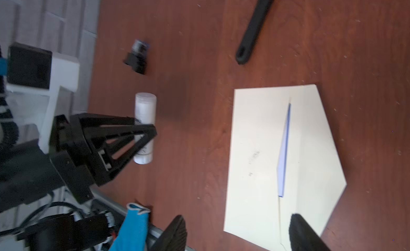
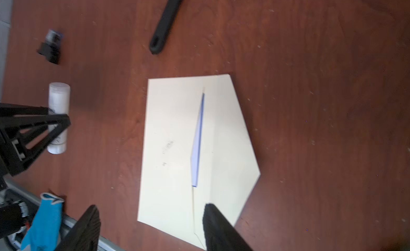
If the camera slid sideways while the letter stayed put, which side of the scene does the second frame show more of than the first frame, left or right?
Right
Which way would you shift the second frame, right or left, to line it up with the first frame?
Right
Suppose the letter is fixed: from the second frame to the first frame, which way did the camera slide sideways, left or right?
Left
